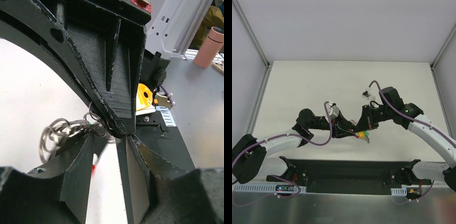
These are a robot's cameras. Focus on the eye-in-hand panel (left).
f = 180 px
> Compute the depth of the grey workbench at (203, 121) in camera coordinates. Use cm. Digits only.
50.1
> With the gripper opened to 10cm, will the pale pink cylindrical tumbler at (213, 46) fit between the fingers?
Yes
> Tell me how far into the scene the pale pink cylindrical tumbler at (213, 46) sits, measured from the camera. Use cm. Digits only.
65.3
